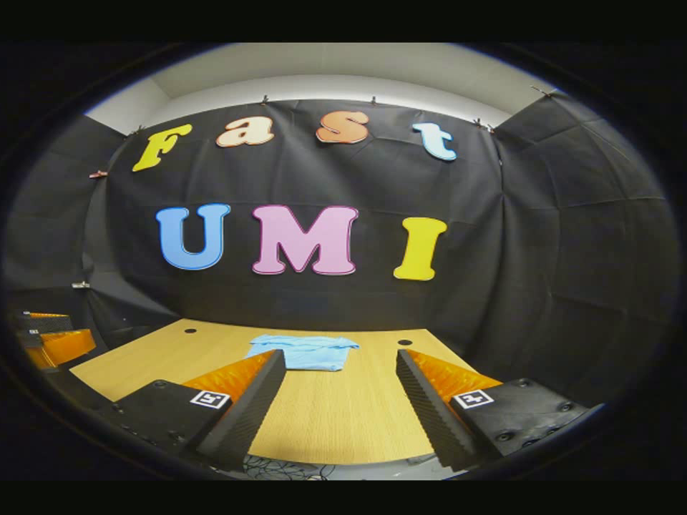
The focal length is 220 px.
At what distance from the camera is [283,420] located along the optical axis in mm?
298

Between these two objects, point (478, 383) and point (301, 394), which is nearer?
point (478, 383)

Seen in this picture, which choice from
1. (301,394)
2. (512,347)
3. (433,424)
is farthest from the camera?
(512,347)

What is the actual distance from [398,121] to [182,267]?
3.694 feet

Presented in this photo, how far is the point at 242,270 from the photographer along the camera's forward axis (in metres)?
0.76

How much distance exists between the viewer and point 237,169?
2.187 ft

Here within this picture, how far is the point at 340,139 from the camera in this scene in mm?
710

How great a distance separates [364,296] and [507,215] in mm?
811

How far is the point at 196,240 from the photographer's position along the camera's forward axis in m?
0.68

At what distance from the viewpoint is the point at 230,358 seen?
0.53 m

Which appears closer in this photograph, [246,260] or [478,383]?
[478,383]

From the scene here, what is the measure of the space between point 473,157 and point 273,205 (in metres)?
0.93

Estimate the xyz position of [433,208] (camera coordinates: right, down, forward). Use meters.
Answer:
(0.354, -0.226, 0.785)

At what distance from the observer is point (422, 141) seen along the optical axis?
2.407 feet

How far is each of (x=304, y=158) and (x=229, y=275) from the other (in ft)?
1.88

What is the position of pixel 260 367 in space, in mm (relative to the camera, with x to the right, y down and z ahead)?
(-51, 74, 108)

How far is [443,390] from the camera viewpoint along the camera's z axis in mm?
76
